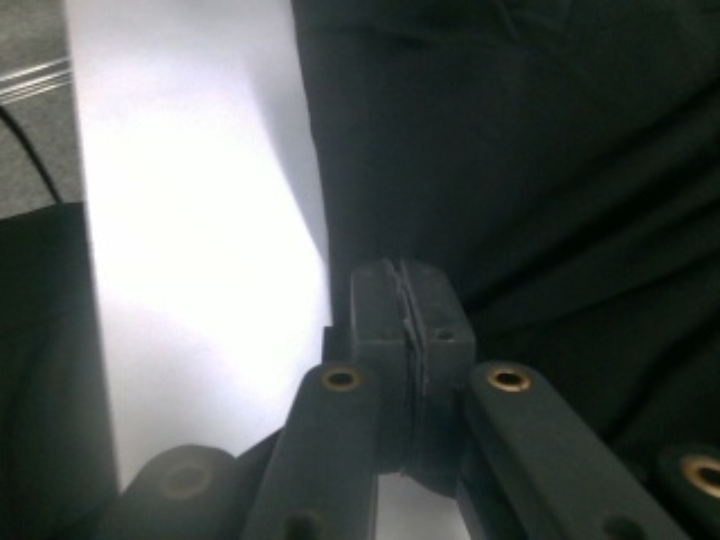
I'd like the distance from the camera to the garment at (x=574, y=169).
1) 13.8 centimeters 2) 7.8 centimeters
1)
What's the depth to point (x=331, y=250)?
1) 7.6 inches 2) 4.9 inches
2)
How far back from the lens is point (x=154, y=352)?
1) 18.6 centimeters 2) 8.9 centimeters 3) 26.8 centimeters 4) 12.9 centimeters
4)
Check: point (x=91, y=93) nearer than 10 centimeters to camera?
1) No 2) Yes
1)
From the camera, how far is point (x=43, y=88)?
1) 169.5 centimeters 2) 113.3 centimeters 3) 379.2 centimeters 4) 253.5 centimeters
2)
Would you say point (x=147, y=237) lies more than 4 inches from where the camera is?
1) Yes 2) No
1)
